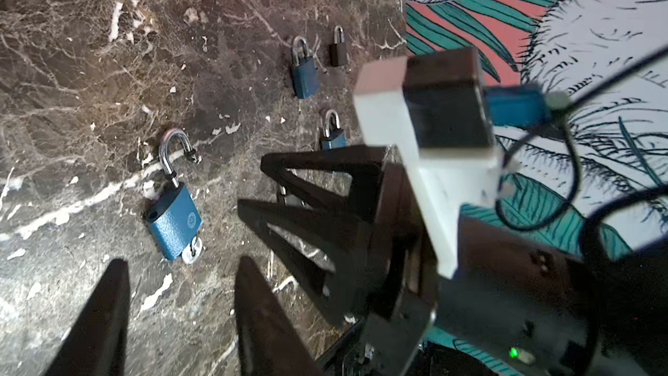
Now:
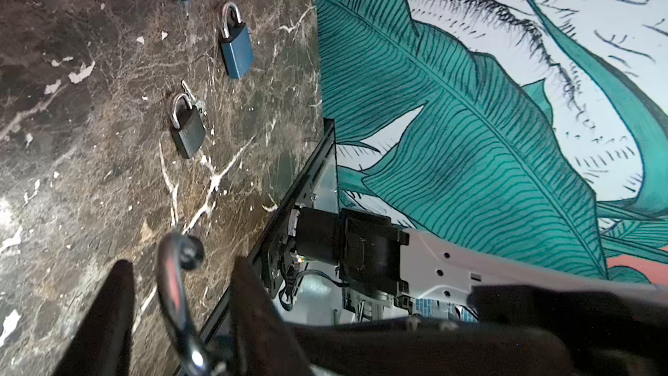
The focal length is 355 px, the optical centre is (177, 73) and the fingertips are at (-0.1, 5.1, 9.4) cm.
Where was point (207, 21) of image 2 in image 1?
[312, 120]
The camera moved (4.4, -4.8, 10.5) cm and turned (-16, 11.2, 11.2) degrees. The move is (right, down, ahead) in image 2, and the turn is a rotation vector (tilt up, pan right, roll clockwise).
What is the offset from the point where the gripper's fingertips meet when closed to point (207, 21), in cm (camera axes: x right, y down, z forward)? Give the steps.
Same point in image 1: (312, 120)
Lens distortion: small
Without the rotation = (312, 120) rotated by (16, -11.2, -11.2) degrees = (235, 1)
Parallax in x = 235 − 207 = 28 px
Pixels from centre = 235 − 177 = 58 px
Depth = (focal length × move right − pixels from centre × move ahead) / parallax = (355 × 4.4 − 58 × 10.5) / 28 = (1562 − 609) / 28 = 953 / 28 = 34.0 cm
Right of the camera ≈ 2.9 cm
Down from the camera ≈ -4.6 cm
From the fingertips = (right, down, depth) − fingertips = (2.9, -4.6, 34.0) − (-0.1, 5.1, 9.4) = (3.0, -9.7, 24.6) cm
Between the fingers? no
